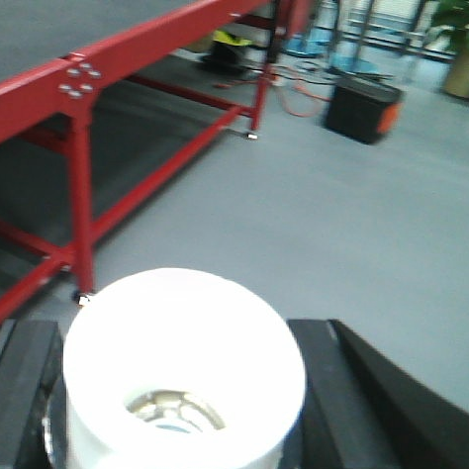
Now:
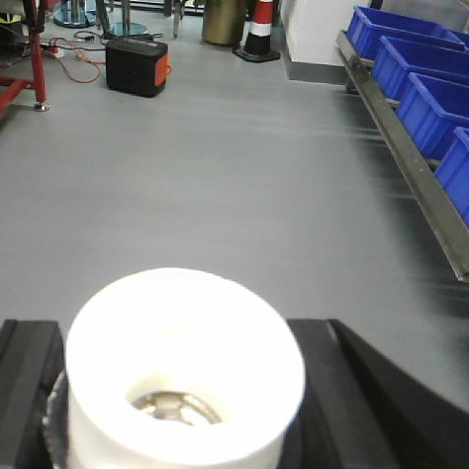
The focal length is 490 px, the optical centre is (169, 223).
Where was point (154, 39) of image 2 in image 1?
[383, 80]
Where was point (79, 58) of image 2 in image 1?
[297, 90]
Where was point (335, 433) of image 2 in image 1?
on the gripper
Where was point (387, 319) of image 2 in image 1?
out of view
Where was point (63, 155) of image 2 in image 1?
[263, 184]
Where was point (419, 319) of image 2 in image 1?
out of view
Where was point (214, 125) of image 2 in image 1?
[434, 184]
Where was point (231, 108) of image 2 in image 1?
[459, 169]
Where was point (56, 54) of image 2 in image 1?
[275, 82]
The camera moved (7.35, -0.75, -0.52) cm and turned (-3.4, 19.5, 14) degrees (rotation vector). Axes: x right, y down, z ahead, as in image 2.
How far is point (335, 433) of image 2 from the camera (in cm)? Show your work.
Same point in image 1: it moves with the camera, so can't triangulate
Estimated depth ~ 9.0 cm
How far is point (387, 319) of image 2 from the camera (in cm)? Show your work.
Same point in image 1: out of view, so can't triangulate
Estimated depth ~ 153.6 cm
